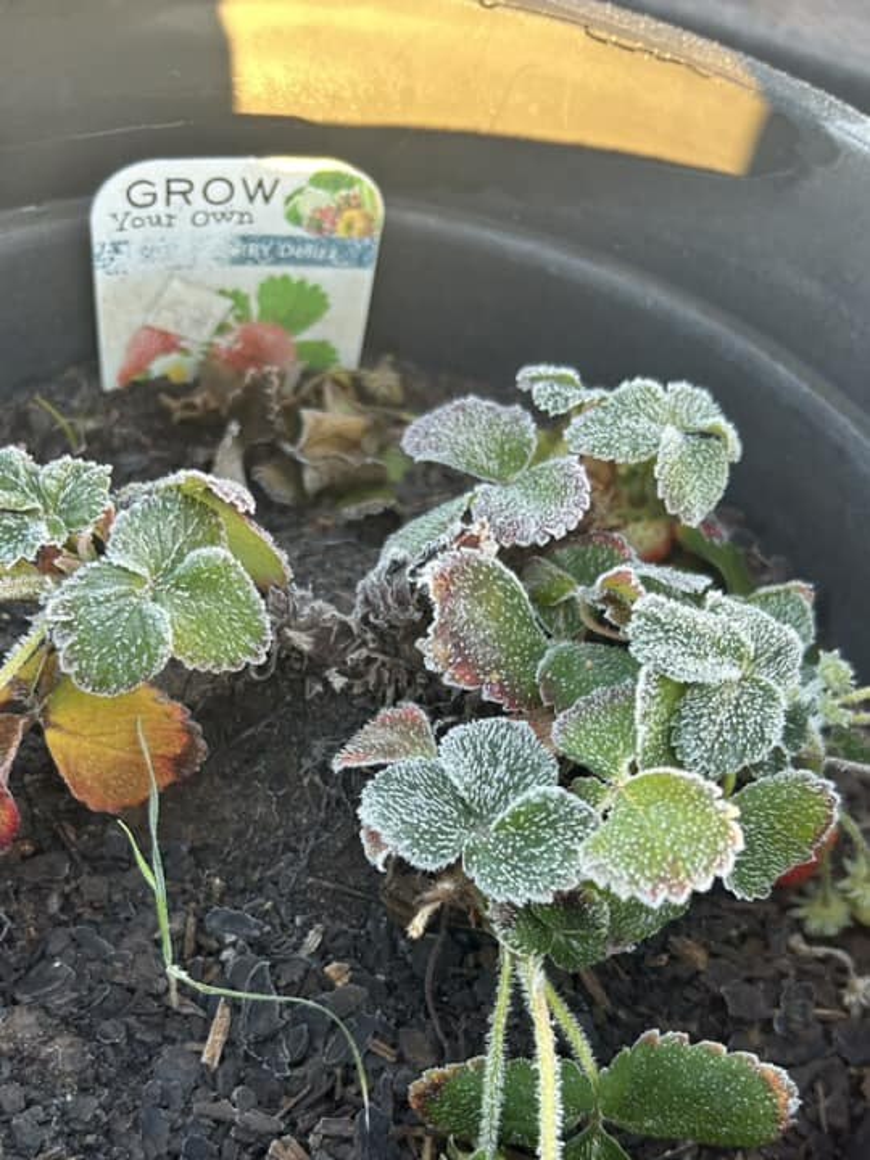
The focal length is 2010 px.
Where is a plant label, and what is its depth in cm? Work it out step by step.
Location: (232, 266)
Edges: (97, 289), (377, 240)
Size in pixels = sqrt((377 - 97)^2 + (289 - 240)^2) = 284 px
Actual size ≈ 7.3 cm
Depth = focal length * actual size / size in pixels = 2010 * 7.3 / 284 = 51.7 cm
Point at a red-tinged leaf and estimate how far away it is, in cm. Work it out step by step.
Location: (116, 743)
Edges: (45, 735), (205, 754)
Size in pixels = sqrt((205 - 45)^2 + (754 - 735)^2) = 161 px
Actual size ≈ 3.4 cm
Depth = focal length * actual size / size in pixels = 2010 * 3.4 / 161 = 42.4 cm
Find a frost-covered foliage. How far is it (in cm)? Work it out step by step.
Location: (664, 440)
Edges: (590, 406), (727, 472)
Size in pixels = sqrt((727 - 590)^2 + (472 - 406)^2) = 152 px
Actual size ≈ 3.4 cm
Depth = focal length * actual size / size in pixels = 2010 * 3.4 / 152 = 45.0 cm
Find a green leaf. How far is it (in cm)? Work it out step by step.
Location: (696, 1093)
Edges: (601, 1078), (796, 1107)
Size in pixels = sqrt((796 - 601)^2 + (1107 - 1078)^2) = 197 px
Actual size ≈ 4.0 cm
Depth = focal length * actual size / size in pixels = 2010 * 4.0 / 197 = 40.8 cm
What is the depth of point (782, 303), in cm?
50.1
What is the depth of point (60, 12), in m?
0.476
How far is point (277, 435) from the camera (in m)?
0.522
